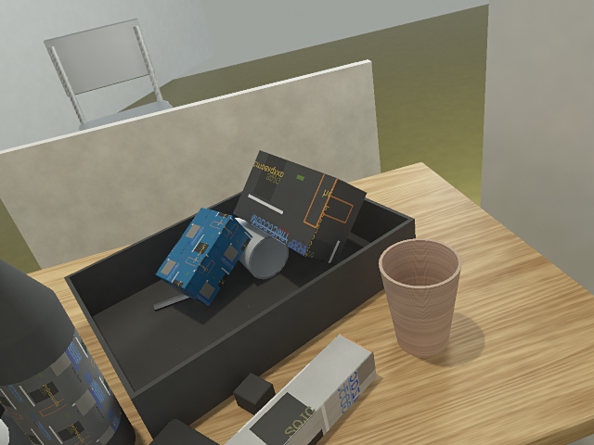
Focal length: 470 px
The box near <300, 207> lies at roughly 58 cm from the camera.
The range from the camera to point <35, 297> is 37 cm.
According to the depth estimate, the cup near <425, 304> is 45 cm from the camera.
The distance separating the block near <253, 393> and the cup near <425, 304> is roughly 19 cm.
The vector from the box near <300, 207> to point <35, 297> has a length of 30 cm.
